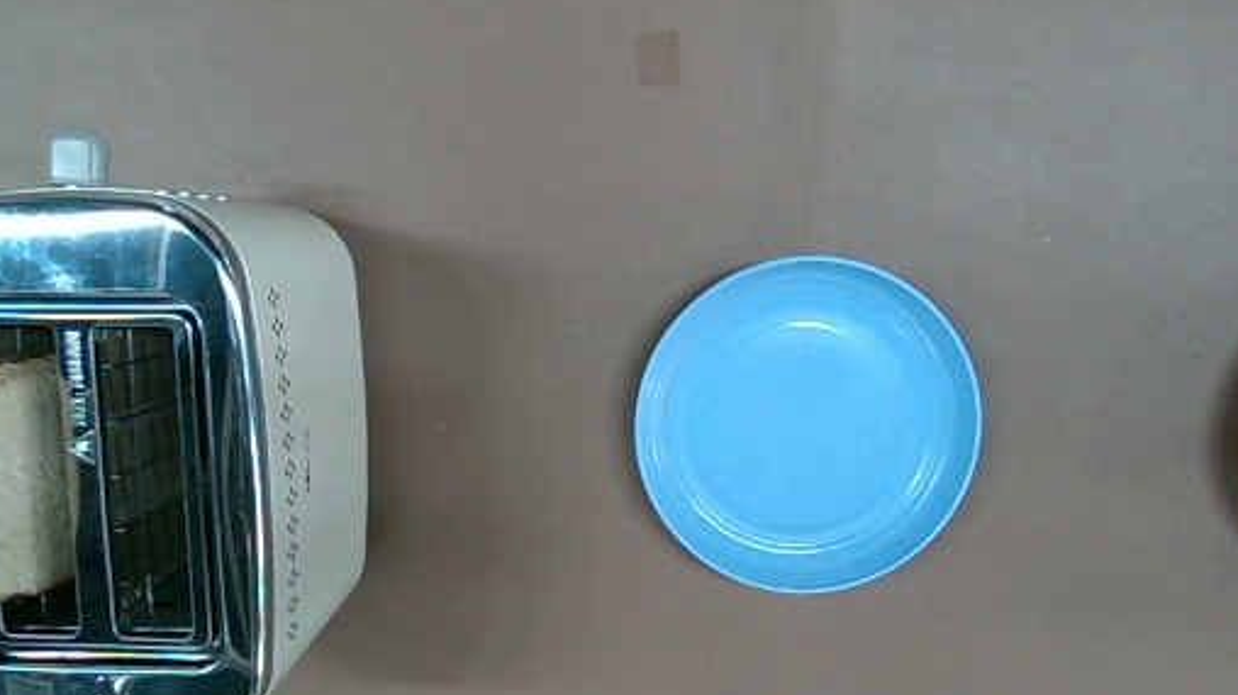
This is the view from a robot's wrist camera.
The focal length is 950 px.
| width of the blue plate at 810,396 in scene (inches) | 7.8 |
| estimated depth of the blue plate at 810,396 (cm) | 55.6 |
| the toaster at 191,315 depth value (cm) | 39.1 |
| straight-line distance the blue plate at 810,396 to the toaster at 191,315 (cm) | 34.3 |
